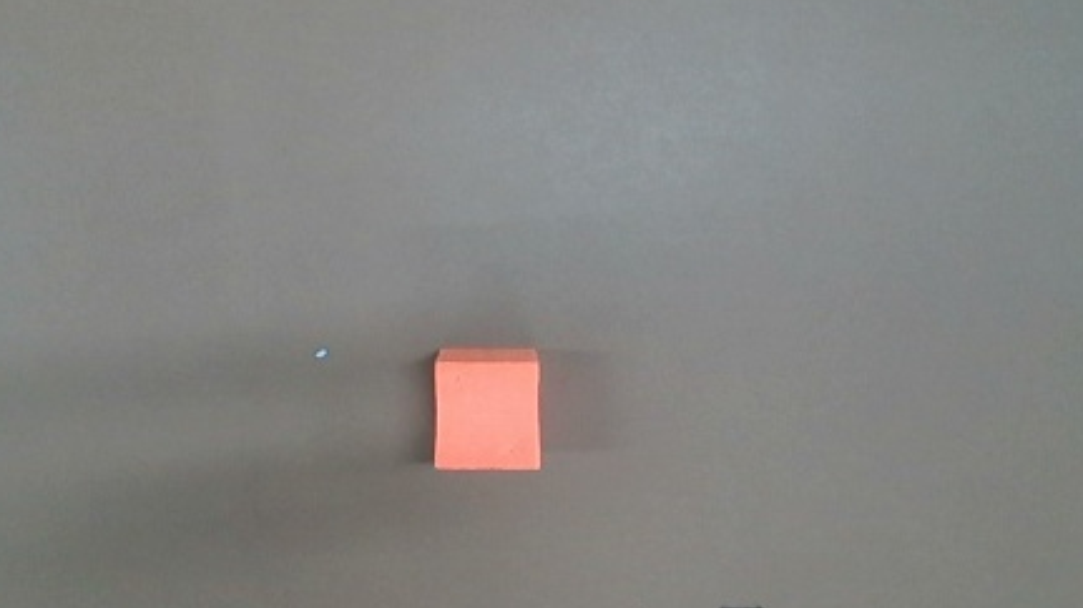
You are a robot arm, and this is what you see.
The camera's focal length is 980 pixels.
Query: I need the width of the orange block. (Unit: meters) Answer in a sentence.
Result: My estimate is 0.057 m.
